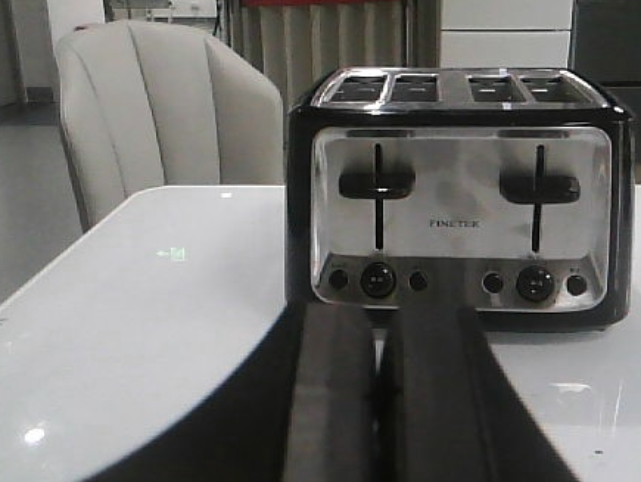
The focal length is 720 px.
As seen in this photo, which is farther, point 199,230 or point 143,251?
point 199,230

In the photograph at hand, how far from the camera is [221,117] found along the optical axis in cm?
163.3

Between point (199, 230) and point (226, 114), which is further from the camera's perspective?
point (226, 114)

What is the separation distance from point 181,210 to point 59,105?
2.287 ft

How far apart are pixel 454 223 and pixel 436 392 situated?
43.6 centimetres

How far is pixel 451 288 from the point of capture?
529 mm

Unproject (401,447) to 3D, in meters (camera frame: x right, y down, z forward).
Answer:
(0.009, 0.023, 0.082)

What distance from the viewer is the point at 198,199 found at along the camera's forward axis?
0.902 meters

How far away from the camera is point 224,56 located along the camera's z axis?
161.7 cm

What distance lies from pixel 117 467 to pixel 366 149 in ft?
1.459

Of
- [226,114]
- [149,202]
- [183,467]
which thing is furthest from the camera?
[226,114]

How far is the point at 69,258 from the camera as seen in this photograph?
0.736m

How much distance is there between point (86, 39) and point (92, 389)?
1122 mm

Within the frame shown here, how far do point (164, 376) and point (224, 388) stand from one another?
443 millimetres

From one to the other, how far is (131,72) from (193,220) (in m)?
0.809

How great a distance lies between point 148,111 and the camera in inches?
61.37

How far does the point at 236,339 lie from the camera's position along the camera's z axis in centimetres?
56.5

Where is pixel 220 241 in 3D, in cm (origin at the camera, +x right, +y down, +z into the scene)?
(-10.4, -0.1, 76.8)

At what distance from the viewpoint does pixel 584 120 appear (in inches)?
18.97

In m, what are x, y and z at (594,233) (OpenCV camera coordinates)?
(0.196, -0.005, 0.504)

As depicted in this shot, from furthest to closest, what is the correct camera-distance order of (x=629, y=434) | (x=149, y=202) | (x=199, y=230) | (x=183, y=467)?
(x=149, y=202)
(x=199, y=230)
(x=629, y=434)
(x=183, y=467)

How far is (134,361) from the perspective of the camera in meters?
0.542
